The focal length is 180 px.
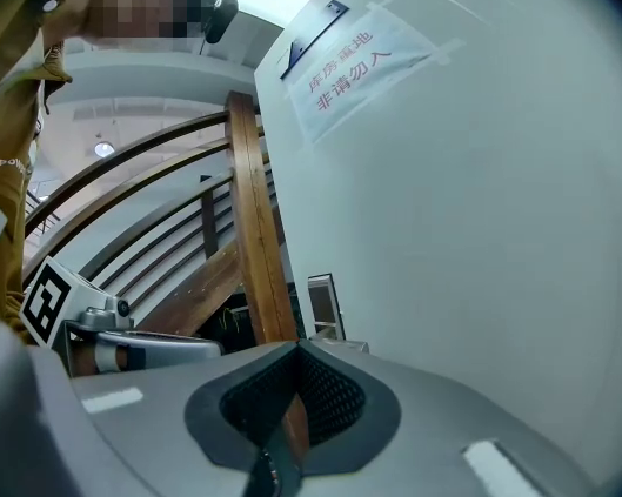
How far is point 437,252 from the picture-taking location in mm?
216

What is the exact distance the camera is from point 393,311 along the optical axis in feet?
0.873

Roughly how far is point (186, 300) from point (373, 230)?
30.00 inches

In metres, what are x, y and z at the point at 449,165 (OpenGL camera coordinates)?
(0.185, 0.113, -0.195)

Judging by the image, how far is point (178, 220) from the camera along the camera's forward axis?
174.2 cm

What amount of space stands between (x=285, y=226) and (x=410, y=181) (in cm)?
32.0

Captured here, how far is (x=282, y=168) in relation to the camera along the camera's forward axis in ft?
1.527

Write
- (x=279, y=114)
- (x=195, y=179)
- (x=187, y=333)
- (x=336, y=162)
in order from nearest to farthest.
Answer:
1. (x=336, y=162)
2. (x=279, y=114)
3. (x=187, y=333)
4. (x=195, y=179)

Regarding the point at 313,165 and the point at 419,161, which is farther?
the point at 313,165

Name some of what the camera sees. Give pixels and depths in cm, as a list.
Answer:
- plate [325, 307]: 36.6 cm

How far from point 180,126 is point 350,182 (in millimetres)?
953

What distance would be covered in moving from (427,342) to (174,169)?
1.038 metres

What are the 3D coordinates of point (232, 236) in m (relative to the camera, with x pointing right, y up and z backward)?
(-0.993, 0.156, -2.117)

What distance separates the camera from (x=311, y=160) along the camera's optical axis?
1.260 ft

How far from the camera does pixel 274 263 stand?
2.512ft

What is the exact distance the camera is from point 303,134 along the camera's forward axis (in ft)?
1.293

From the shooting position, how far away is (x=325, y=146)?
351 mm

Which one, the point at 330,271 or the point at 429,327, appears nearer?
the point at 429,327
